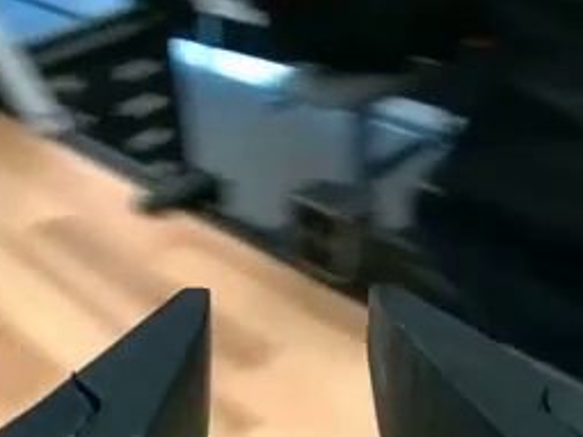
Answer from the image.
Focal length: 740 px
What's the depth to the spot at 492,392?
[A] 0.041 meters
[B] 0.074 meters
B
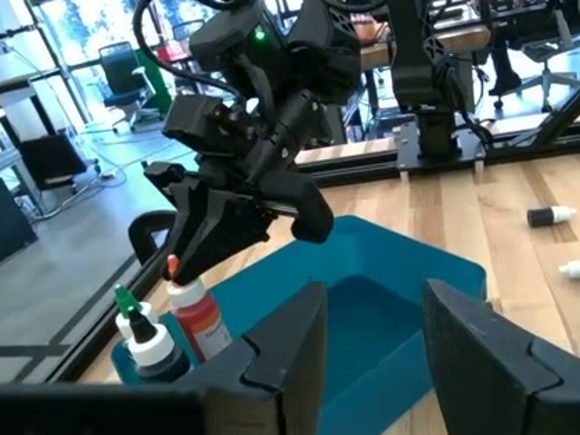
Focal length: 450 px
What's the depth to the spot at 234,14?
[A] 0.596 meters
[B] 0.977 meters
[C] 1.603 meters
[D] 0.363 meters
D
